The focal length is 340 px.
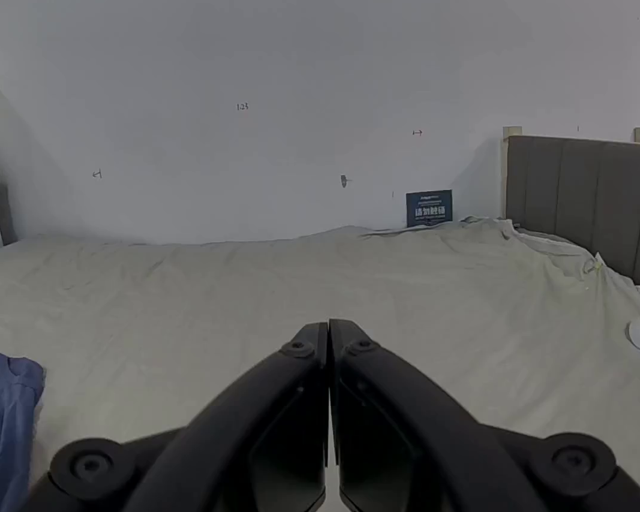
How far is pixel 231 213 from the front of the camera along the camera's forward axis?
1.210 m

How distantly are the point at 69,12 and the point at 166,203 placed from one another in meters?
0.958

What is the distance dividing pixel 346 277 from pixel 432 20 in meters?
0.944

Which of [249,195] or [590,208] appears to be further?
[249,195]

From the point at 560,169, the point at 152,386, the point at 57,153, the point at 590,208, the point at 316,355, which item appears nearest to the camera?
the point at 316,355

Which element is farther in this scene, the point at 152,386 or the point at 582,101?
the point at 582,101

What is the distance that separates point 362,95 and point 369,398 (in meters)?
1.149

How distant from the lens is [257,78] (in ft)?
3.423

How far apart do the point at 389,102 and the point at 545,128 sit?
2.168 feet

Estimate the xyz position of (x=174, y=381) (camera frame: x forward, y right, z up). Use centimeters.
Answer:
(49.3, -22.4, -20.5)

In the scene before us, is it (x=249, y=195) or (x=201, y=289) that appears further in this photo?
(x=249, y=195)

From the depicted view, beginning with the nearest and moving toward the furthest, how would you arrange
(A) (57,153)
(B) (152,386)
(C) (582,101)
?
1. (B) (152,386)
2. (C) (582,101)
3. (A) (57,153)

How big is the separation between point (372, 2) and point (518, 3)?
60.2cm

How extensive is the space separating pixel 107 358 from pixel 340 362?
60.2 cm

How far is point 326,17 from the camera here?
96.2 cm

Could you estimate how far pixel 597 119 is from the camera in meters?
1.058

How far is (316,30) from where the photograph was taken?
0.981m

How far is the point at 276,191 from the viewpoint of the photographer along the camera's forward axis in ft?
3.878

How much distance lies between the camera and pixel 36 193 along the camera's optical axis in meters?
1.202

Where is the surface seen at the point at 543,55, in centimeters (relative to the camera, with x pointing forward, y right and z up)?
(97.6, 89.0, 73.9)

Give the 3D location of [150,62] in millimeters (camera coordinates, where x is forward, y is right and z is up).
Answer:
(1015, -645, 675)

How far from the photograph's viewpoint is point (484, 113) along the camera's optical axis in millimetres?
1075

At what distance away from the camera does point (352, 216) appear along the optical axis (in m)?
1.213
